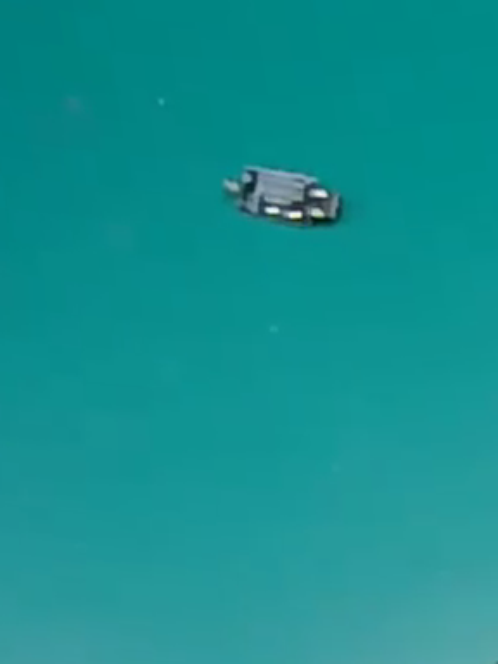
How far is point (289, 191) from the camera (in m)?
0.286
